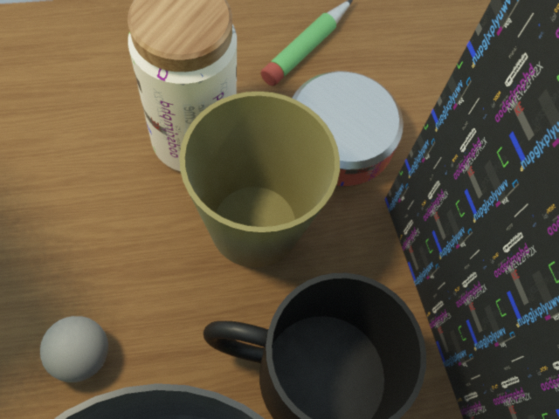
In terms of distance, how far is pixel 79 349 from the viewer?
0.352 meters

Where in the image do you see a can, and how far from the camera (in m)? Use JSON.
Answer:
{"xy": [355, 121], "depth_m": 0.436}

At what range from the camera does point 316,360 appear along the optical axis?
0.393 m

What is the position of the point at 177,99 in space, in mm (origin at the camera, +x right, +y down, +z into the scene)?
(-60, -66, 357)

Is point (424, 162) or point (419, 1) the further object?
point (419, 1)

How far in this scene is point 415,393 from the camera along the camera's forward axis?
307 millimetres

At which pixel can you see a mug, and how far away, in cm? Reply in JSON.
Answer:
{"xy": [333, 351], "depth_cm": 39.7}

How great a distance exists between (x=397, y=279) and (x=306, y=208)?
8.5 cm

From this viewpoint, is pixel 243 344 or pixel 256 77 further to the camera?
pixel 256 77

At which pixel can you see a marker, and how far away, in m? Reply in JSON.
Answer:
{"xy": [303, 44], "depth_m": 0.486}

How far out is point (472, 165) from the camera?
31.0 centimetres

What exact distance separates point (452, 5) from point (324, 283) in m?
0.327

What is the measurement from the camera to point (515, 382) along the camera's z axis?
311 mm

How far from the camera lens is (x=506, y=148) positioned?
0.276 meters

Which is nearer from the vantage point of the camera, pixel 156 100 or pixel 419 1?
pixel 156 100

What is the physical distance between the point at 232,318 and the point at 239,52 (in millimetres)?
223

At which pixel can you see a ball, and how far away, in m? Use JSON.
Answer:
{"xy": [74, 349], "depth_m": 0.352}

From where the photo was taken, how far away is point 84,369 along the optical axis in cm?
35.6

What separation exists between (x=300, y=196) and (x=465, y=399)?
0.168 metres

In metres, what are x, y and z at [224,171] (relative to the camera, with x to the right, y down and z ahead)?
(-0.037, -0.026, 0.412)

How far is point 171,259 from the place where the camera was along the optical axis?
419 mm
